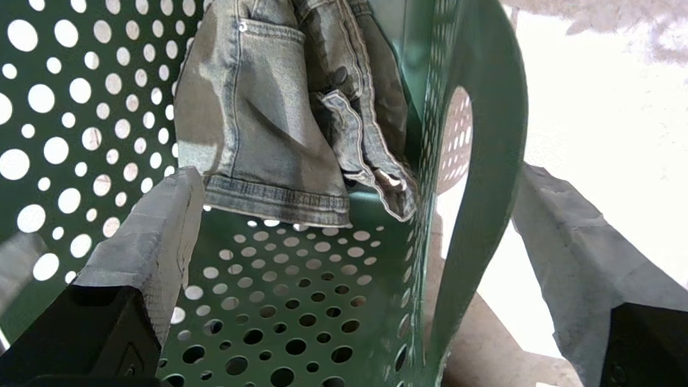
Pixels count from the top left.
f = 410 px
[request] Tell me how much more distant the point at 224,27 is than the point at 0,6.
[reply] 10.6 cm
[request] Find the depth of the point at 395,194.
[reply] 40.2 cm
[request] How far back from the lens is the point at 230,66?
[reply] 34.6 cm
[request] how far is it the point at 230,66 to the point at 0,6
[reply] 15.7 cm
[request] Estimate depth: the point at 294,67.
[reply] 34.7 cm
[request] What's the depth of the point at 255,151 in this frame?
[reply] 36.1 cm
